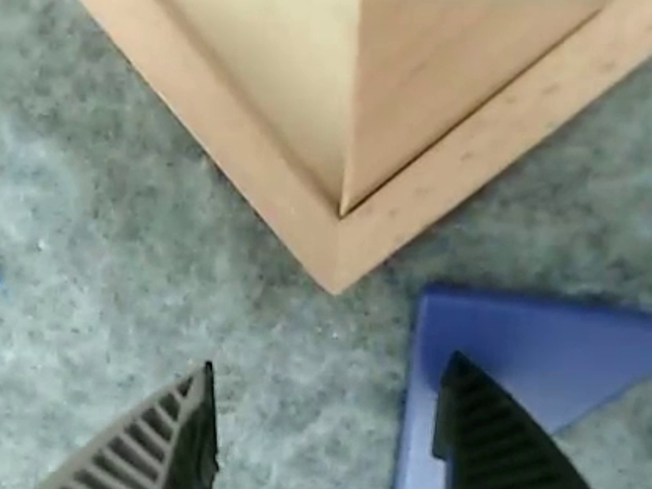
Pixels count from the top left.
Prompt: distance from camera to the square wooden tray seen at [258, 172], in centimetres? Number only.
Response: 11.1

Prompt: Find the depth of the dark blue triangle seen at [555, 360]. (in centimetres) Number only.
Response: 12.1

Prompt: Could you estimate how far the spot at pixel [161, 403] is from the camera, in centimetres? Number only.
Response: 10.6

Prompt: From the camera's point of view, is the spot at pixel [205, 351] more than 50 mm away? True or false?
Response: True

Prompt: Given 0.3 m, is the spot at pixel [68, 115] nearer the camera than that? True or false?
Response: True

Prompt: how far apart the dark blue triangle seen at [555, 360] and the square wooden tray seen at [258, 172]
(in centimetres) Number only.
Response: 5.8

